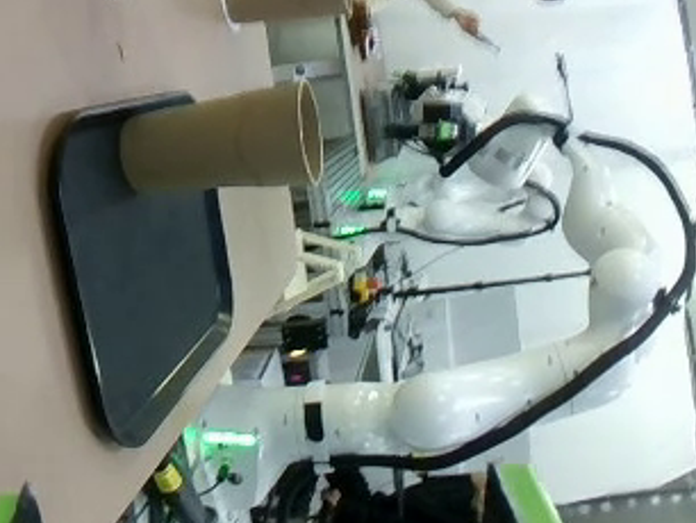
> What's the distance to the surface at (205, 28) from the camera position (cm)?
Roughly 92 cm
> What's the distance from my viewpoint to the surface at (37, 335) (cm)?
Roughly 51 cm
> depth from camera for the surface at (17, 480)
[cm]
Roughly 47 cm
> Estimate depth: the surface at (572, 303). [cm]
Roughly 355 cm
> Which is at less depth: the surface at (283, 210) or the surface at (572, 501)?
The surface at (283, 210)
